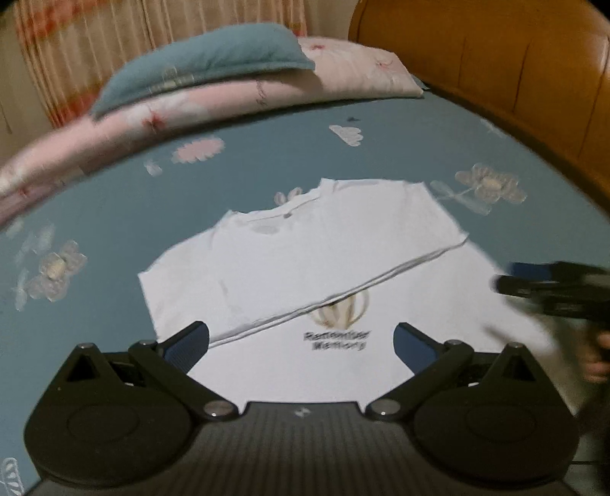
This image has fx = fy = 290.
Please compute the straight-line distance between the spot at (534, 145) and the bed located at (114, 213). Reply in plain English. Straight-line distance, the spot at (534, 145) to the bed located at (114, 213): 1097 mm.
How far away does the spot at (237, 145) sit from the point where this was shot? Use a full sentence. The distance between the lens and the spot at (237, 145) is 654 mm.
How far is the spot at (331, 170) away from the spot at (436, 328)? Use a full sentence. The distance from the spot at (331, 170) to the spot at (436, 328) is 358 mm.
Tell me the distance from the viewpoint to the spot at (534, 145). Use a full sentence. From the lens, the spot at (534, 145) is about 556 mm away.
Work out how far the spot at (464, 353) is from the camera's viewpoint. Use a full sentence. The distance between the camera and the spot at (464, 353) comes out to 78 mm.
